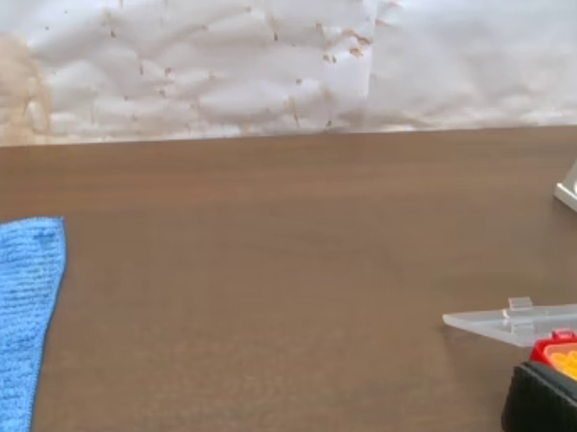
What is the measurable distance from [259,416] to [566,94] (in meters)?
0.60

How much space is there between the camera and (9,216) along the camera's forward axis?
1.461 feet

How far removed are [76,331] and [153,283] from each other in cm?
6.7

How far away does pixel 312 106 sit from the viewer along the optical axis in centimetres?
63.3

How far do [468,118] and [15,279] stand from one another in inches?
21.58

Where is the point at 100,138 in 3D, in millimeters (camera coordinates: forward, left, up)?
(589, 210, 86)

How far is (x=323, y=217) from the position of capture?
484 millimetres

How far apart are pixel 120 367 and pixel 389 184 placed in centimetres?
32.6

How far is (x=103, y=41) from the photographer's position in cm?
54.3

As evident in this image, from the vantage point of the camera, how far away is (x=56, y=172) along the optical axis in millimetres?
518

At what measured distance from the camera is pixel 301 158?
58.4 cm

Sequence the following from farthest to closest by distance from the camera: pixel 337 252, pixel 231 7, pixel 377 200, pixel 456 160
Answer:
pixel 456 160
pixel 231 7
pixel 377 200
pixel 337 252

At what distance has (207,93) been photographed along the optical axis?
1.953ft

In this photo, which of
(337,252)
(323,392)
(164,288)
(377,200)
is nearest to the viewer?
(323,392)

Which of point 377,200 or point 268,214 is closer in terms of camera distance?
point 268,214

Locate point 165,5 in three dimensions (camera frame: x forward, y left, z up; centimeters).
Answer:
(54.3, 12.6, 21.6)

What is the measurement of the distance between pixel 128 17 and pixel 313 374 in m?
0.41

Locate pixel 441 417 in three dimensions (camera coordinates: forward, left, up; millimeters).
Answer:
(312, -83, -110)

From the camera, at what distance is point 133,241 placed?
429mm

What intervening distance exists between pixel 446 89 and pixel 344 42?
14.5cm

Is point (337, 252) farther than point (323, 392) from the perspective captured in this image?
Yes

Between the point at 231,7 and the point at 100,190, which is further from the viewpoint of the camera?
the point at 231,7

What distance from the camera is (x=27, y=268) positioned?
1.257 feet
